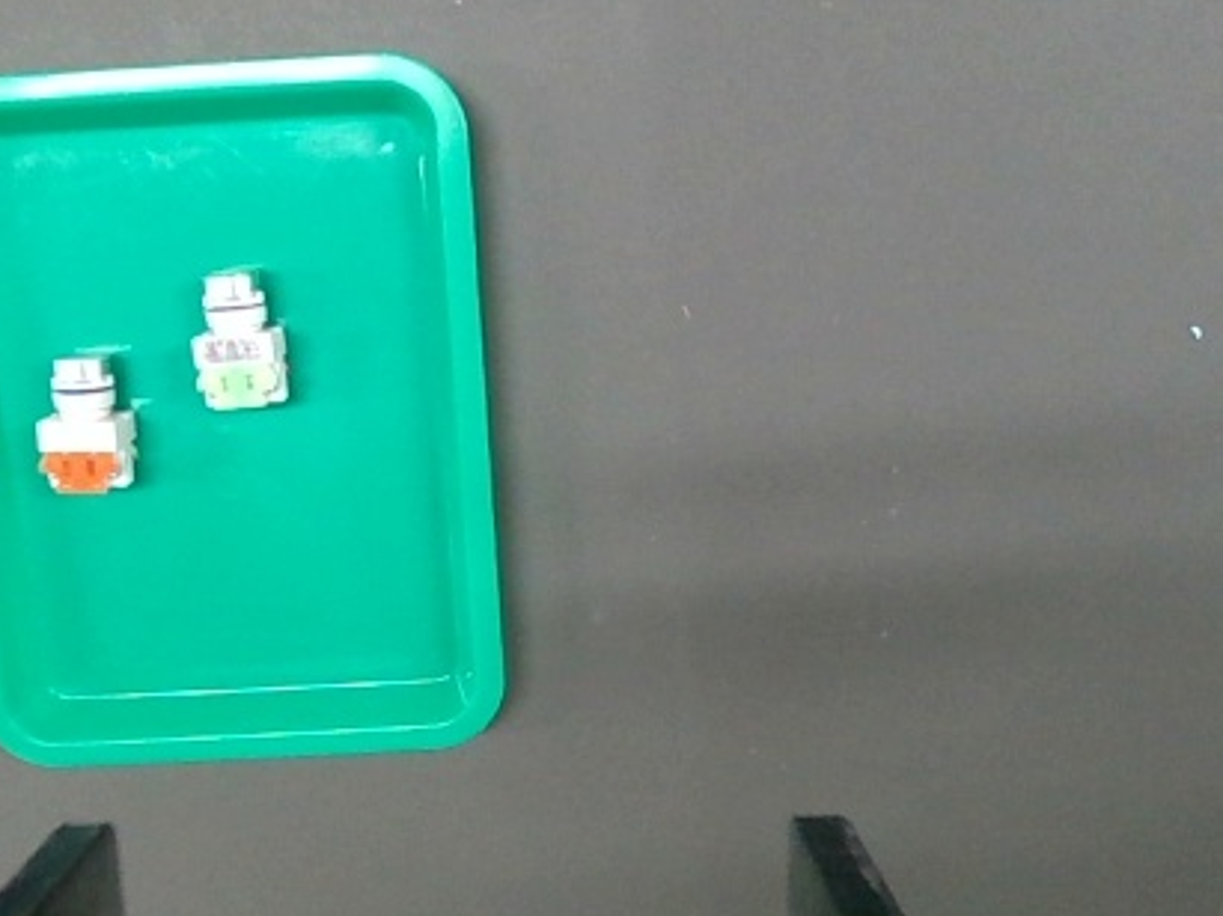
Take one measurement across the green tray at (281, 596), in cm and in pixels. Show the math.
Actual size ≈ 33.2 cm
Edge pixels: (168, 69), (213, 758)
Size in the image = √((213 - 168)² + (758 - 69)²) = 690 px
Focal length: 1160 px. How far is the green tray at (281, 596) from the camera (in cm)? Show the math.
Distance = focal length · actual size / size in the image = 1160 · 33.2 / 690 = 55.8 cm
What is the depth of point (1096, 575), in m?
0.59
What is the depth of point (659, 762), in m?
0.61
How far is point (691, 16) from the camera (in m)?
0.52
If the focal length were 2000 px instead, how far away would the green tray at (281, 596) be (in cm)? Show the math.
Distance = focal length · actual size / size in the image = 2000 · 33.2 / 690 = 96.2 cm
